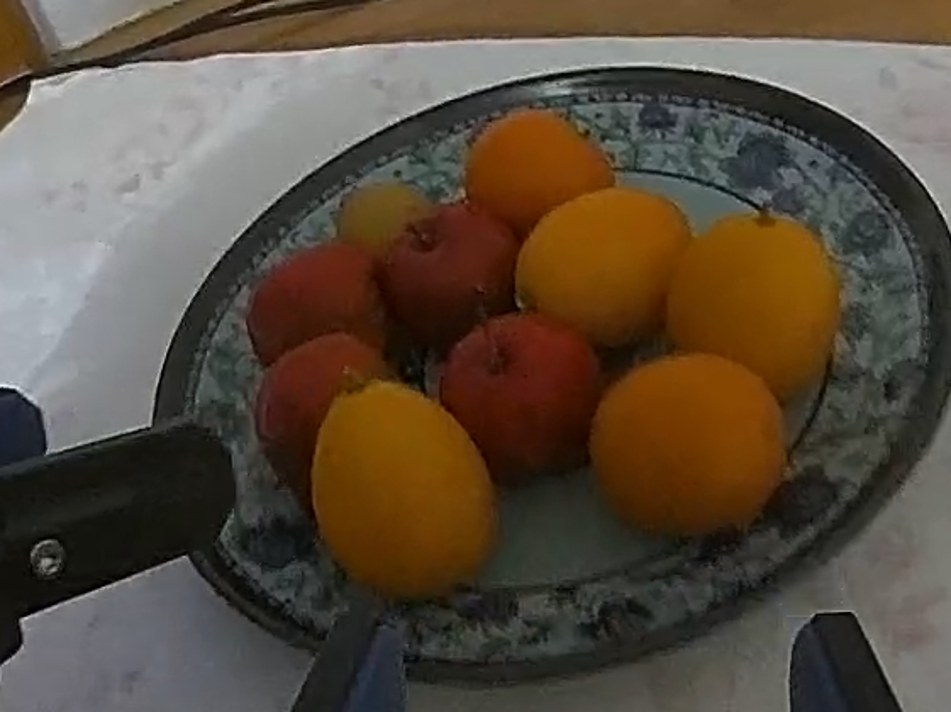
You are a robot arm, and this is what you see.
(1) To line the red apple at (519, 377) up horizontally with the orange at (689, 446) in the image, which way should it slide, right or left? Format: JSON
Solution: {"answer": "right"}
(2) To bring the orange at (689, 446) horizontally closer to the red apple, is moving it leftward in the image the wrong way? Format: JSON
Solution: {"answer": "no"}
